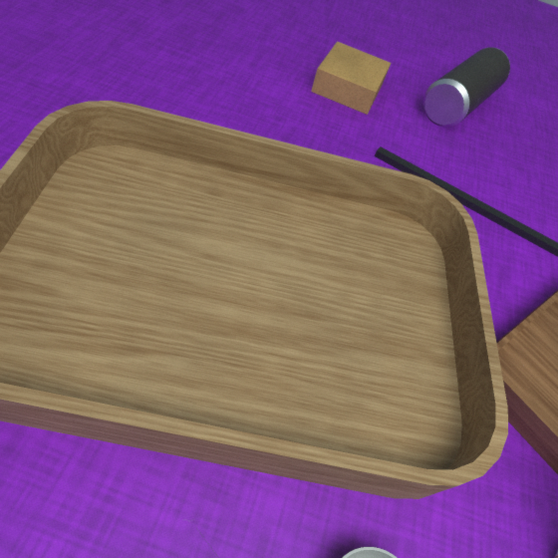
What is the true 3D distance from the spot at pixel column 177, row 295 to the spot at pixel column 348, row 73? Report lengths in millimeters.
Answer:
about 330 millimeters
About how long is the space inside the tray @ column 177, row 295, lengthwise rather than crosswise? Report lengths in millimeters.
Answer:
about 331 millimeters
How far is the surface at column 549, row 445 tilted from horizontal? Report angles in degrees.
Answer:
about 90°
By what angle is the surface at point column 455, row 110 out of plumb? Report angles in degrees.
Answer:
about 0°
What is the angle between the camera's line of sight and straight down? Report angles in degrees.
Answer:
about 36°
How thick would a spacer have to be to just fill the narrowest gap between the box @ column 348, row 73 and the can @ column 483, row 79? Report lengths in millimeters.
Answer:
about 50 millimeters
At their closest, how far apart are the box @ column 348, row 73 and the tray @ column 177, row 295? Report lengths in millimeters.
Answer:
about 146 millimeters
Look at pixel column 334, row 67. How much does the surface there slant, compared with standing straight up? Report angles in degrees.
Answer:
about 90°
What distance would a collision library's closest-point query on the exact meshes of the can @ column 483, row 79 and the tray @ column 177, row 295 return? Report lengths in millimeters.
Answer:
about 161 millimeters
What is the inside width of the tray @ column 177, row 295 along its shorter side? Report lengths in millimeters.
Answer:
about 232 millimeters
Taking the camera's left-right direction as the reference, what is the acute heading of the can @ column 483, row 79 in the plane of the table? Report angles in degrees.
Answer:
about 50°
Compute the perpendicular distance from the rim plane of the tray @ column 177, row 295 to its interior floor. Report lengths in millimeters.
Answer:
about 38 millimeters
